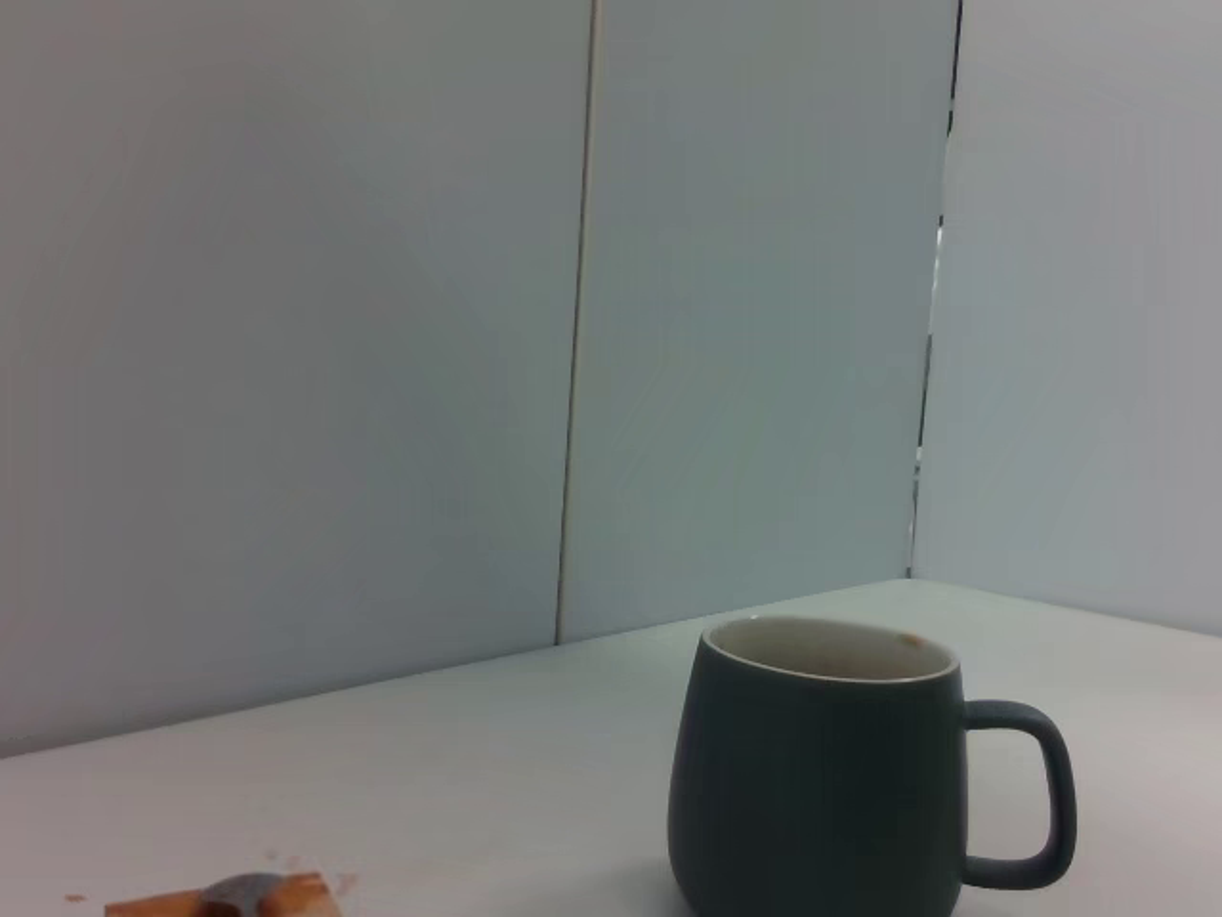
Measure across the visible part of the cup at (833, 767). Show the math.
Physical size ≈ 11.9 cm
Endpoints: (674, 767), (1070, 767)
Apparent size = 1070 − 674 = 396 px
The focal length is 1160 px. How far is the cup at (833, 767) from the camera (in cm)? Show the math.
Distance = focal length × physical size / apparent size = 1160 × 11.9 / 396 = 34.9 cm
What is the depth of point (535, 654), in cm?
65.8
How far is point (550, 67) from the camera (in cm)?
60.4
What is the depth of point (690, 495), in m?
0.743
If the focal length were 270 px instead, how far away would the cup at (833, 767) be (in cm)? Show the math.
Distance = focal length × physical size / apparent size = 270 × 11.9 / 396 = 8.1 cm
